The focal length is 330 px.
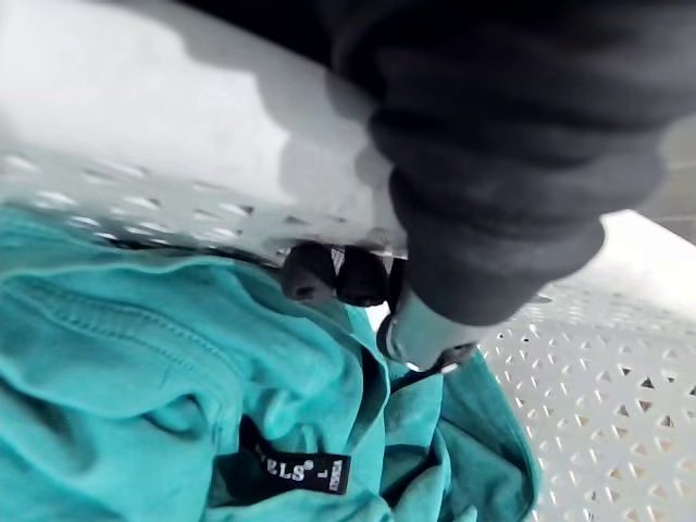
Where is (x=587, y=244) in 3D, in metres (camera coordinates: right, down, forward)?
(0.043, -0.005, 0.062)

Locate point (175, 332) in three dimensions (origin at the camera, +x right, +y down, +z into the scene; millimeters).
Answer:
(-57, 19, 104)

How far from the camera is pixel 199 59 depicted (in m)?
0.050

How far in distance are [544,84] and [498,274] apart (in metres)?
0.032

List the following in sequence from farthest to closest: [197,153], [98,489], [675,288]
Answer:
[675,288]
[98,489]
[197,153]

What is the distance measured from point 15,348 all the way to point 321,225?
9.1 centimetres

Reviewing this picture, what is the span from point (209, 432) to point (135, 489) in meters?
0.024

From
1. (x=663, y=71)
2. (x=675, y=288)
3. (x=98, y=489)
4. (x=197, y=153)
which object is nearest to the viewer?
(x=663, y=71)

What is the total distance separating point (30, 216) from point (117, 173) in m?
0.066

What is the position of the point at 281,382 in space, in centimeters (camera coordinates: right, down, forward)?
(-2.8, 4.2, 12.3)

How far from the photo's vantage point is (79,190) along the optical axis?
79 millimetres

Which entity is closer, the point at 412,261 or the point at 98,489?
the point at 412,261

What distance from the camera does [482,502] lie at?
187 mm

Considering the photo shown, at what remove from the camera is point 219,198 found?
0.232ft

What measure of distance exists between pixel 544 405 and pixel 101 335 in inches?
8.76

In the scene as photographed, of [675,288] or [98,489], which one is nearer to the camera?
[98,489]

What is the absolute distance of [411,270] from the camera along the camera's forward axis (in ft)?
0.241

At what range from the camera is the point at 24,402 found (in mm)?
90

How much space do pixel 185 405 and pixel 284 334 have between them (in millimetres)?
38

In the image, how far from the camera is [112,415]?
0.092 metres

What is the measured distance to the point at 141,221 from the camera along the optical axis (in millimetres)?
96

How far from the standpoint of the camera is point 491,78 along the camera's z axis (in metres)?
0.040

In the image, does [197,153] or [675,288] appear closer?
[197,153]
